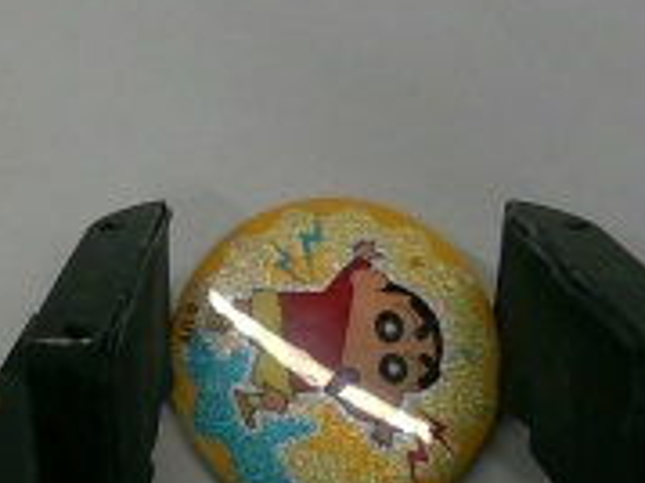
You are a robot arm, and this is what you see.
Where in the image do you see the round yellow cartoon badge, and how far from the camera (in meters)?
[333, 362], 0.090 m
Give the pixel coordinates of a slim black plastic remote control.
I can't see the slim black plastic remote control here.
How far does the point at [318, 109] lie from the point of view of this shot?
about 0.127 m
